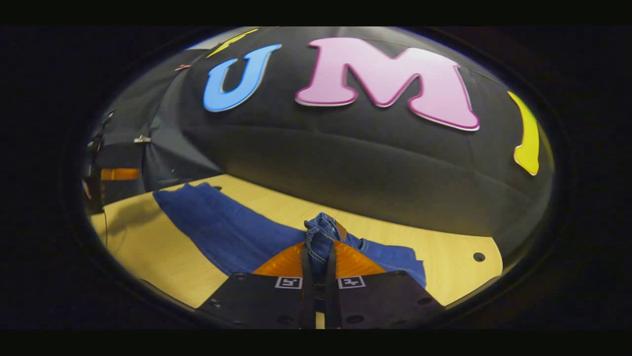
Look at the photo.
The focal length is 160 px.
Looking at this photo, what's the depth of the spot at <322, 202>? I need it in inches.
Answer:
About 17.7 inches.
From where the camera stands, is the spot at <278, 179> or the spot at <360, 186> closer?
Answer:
The spot at <360, 186>.
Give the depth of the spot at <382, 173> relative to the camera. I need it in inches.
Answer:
About 13.1 inches.
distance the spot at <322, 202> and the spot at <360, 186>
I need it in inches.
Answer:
About 5.0 inches.
